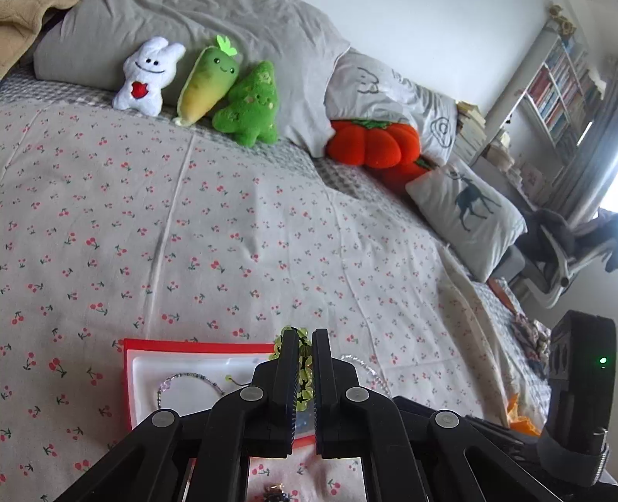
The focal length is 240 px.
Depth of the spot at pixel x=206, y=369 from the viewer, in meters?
It's roughly 0.218m from the lens.
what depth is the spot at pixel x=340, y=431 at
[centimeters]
6.8cm.
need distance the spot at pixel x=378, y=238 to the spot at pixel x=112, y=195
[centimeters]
Straight line: 49.8cm.
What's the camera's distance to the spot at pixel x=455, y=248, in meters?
The camera is 0.790m from the spot at pixel x=455, y=248.
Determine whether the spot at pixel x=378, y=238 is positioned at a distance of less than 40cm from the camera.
No.
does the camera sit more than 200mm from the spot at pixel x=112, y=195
Yes.
